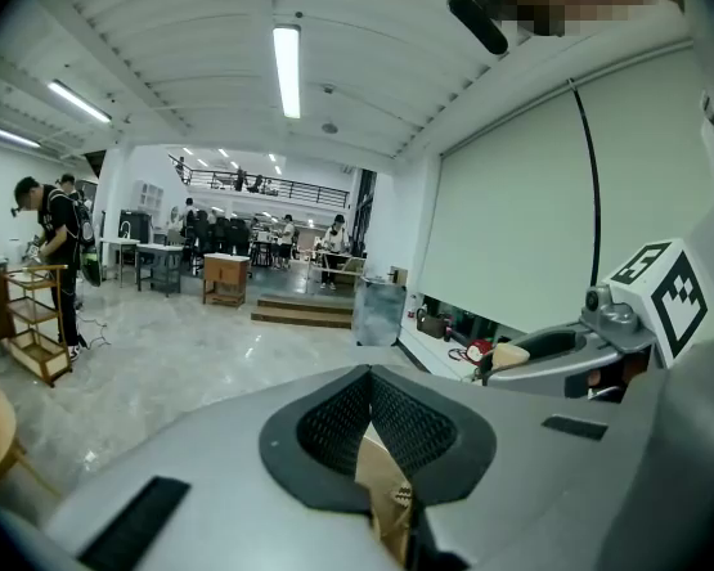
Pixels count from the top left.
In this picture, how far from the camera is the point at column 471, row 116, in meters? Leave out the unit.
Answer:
1.268
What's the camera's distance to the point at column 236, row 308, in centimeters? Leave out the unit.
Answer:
272.0
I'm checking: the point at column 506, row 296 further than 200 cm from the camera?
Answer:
No.
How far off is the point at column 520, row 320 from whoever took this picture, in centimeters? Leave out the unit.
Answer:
110.6
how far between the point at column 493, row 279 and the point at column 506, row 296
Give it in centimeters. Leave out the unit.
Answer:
17.9
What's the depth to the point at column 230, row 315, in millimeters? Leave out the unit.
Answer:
2411
